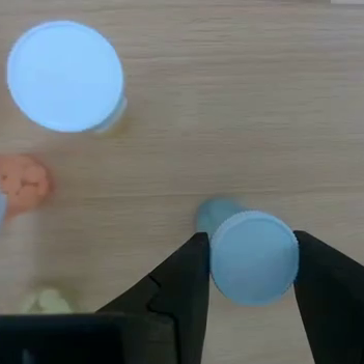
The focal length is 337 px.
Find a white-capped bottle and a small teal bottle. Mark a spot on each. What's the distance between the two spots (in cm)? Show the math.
White-capped bottle: pixel (66, 77), depth ~ 7.6 cm
Small teal bottle: pixel (253, 257), depth ~ 9.4 cm
Difference in the image plane ~ 6.3 cm
Depth difference = 9.4 - 7.6 = 1.8 cm
Straight-line distance = sqrt(difference in the image plane**2 + depth difference**2) = sqrt(6.3**2 + 1.8**2) = 6.6 cm
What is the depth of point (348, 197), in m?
0.164
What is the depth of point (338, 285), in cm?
7.1
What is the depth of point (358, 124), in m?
0.161
